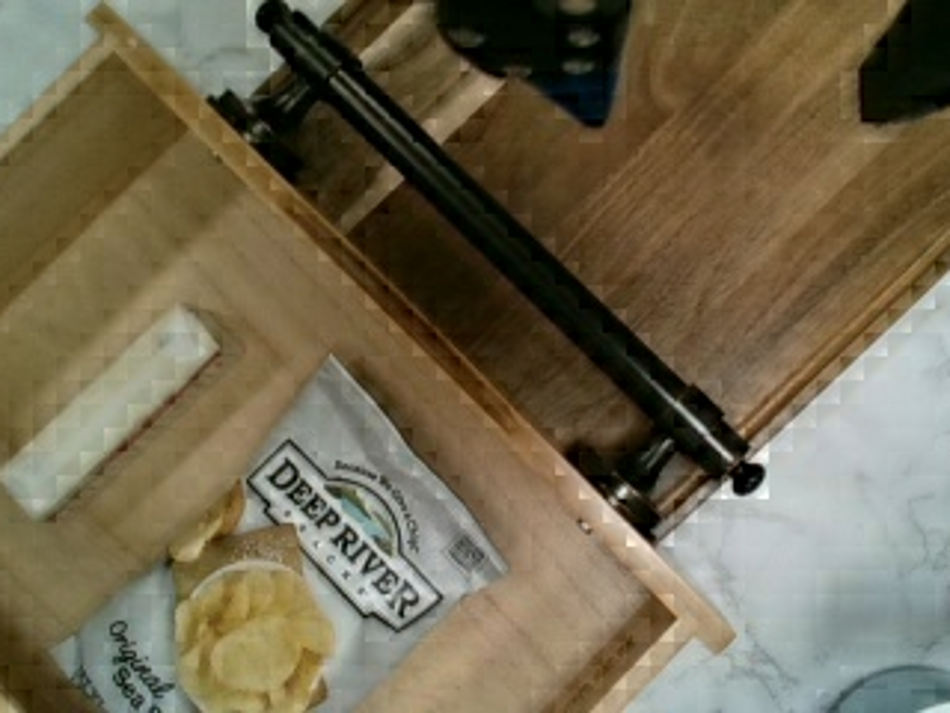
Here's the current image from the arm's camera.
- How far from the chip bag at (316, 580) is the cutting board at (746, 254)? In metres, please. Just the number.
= 0.255
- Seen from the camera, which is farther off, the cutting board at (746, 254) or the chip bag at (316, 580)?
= cutting board
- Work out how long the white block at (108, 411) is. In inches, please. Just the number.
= 4.5
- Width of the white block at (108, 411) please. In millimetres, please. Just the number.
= 28
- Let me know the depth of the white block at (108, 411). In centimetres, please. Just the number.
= 41.5
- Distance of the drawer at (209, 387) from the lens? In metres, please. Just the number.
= 0.448
